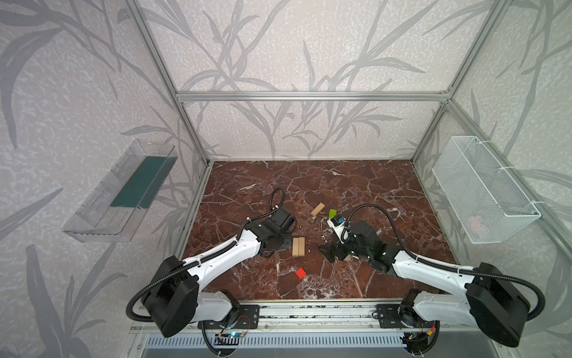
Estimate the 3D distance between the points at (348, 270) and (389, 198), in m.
0.42
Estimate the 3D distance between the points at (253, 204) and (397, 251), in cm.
66.9
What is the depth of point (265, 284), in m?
0.82
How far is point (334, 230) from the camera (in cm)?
74.9
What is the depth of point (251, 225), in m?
0.60
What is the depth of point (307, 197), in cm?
108.0
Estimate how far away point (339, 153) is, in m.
1.26
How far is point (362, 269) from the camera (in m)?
0.86
